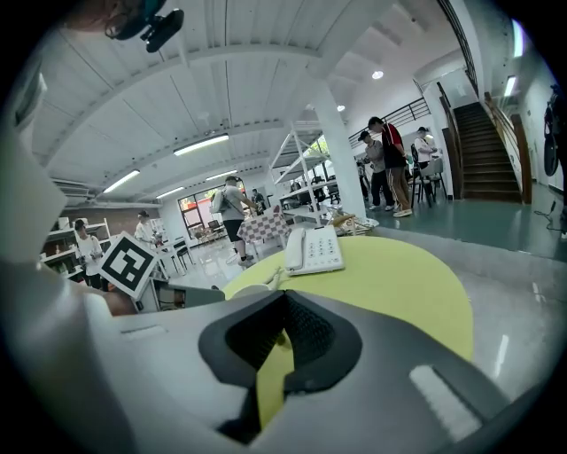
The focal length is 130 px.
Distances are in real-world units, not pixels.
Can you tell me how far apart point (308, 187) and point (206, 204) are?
430.8 cm

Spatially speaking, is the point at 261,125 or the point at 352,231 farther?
the point at 261,125

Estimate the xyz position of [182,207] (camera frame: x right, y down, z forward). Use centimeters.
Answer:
(-391.0, -66.4, 435.9)

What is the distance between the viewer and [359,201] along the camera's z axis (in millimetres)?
1684

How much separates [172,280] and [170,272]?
0.767 metres

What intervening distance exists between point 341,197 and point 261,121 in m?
2.486

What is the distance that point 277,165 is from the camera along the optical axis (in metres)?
3.087

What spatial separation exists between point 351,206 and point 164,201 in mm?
6187

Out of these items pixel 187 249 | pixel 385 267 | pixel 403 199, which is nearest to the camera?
pixel 385 267

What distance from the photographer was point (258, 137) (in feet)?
10.929

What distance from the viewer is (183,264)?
10.073 ft

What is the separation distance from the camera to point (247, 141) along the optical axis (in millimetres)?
3358

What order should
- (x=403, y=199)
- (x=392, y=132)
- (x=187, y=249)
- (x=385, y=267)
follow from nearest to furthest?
(x=385, y=267), (x=392, y=132), (x=403, y=199), (x=187, y=249)

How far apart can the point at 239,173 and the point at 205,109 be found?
9.860 feet

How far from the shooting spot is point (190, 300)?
0.505ft

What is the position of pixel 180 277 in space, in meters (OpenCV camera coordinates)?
(-2.410, 1.208, 2.488)

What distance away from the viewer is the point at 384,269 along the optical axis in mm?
259

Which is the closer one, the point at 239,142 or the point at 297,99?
the point at 297,99

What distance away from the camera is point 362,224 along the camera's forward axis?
1.223m

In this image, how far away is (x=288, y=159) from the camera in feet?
9.342

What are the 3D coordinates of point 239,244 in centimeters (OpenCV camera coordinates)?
(-80.8, 35.1, 227.6)

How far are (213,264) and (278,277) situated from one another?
2993 millimetres

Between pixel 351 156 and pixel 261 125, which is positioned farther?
pixel 261 125
